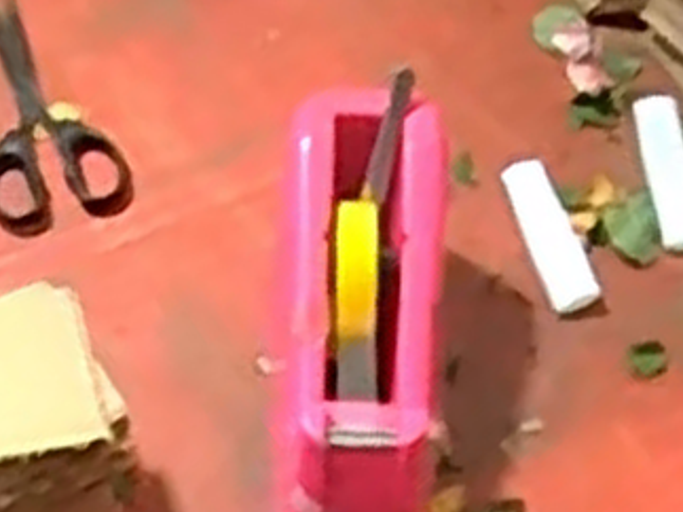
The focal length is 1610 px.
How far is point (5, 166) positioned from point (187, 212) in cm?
9.5

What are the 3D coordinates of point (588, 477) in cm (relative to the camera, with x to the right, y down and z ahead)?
(10.9, 9.7, 71.6)

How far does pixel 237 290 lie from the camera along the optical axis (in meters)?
0.764

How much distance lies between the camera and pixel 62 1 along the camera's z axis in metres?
0.880

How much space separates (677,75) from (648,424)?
221 mm

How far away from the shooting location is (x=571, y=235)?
2.613ft

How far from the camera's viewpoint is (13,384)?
611mm

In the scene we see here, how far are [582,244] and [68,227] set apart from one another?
0.250 metres

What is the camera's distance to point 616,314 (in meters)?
0.771

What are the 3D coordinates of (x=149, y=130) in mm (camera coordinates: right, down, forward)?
(-99, -65, 825)

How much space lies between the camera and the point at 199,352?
744 mm

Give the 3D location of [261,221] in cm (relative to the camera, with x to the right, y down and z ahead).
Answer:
(-4.0, -1.7, 79.3)

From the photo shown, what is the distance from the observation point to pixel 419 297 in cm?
67.7

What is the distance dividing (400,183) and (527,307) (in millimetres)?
112

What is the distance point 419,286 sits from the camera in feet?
2.228

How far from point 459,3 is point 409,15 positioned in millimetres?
33

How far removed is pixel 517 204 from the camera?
31.81 inches

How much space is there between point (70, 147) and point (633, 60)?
30.1 centimetres
